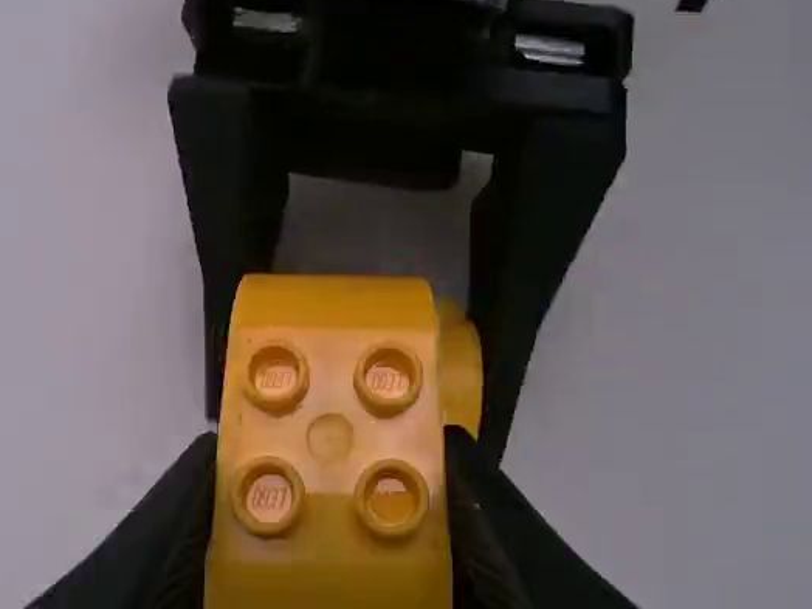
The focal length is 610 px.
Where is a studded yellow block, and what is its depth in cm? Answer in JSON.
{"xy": [332, 496], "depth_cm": 8.0}
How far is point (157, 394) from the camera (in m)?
0.165
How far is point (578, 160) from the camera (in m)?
0.123
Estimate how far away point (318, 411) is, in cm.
8.5
